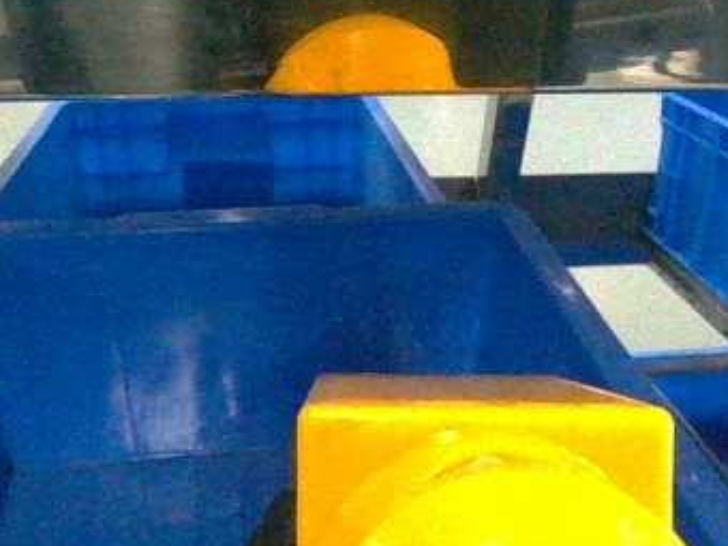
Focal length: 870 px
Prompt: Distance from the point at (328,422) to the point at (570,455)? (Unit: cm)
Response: 2 centimeters.

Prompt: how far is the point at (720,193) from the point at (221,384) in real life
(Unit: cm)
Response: 55 centimeters.

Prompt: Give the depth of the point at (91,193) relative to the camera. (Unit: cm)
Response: 91 centimeters.

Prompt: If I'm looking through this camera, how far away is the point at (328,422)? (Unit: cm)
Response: 7 centimeters.

